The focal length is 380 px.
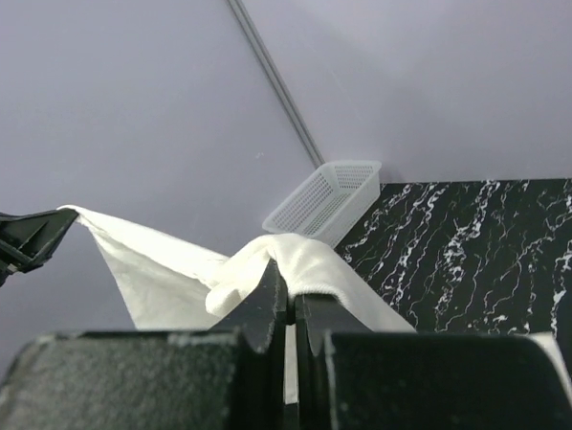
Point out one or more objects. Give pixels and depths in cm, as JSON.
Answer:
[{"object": "basket", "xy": [325, 200], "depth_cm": 128.0}]

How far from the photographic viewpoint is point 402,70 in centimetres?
89.5

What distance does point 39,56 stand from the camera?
789 millimetres

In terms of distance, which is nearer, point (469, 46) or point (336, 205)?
point (469, 46)

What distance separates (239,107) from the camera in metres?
1.097

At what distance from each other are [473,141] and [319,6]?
505 mm

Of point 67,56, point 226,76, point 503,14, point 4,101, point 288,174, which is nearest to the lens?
point 503,14

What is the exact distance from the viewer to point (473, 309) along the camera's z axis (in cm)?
69.2

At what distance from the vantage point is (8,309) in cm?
79.7

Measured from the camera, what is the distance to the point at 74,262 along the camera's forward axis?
33.85 inches

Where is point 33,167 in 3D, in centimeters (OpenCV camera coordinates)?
(-53.2, -10.1, 79.6)

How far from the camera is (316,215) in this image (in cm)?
125.1

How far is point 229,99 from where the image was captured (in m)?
1.075

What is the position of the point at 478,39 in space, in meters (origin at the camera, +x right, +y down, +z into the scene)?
(0.394, -0.358, 0.747)

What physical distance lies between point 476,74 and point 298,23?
46.7 cm

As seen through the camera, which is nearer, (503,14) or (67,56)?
(503,14)

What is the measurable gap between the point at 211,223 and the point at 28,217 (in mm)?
589

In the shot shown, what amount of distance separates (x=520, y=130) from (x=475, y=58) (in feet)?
0.639
